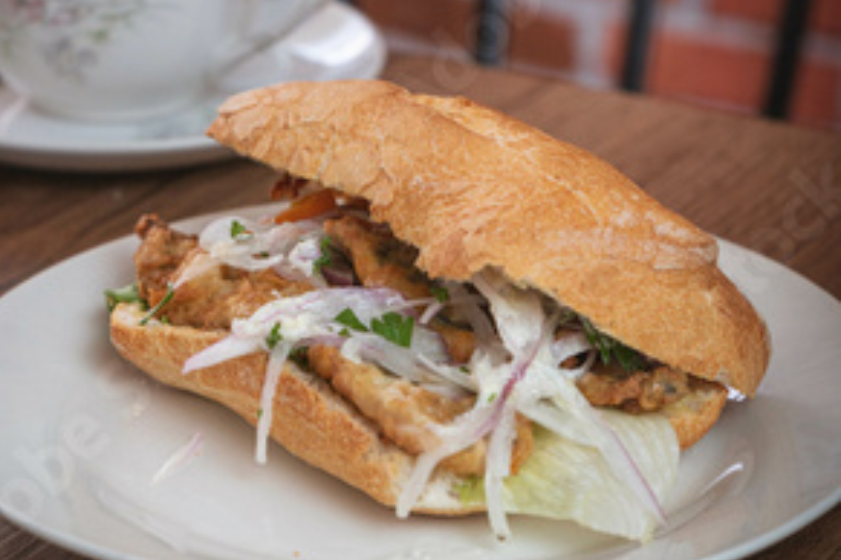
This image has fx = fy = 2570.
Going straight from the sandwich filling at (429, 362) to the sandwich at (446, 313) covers 2 centimeters.
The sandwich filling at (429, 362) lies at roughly 61 centimeters from the camera.
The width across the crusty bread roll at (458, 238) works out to 10 centimeters.
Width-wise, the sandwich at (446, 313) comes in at 10 centimeters.
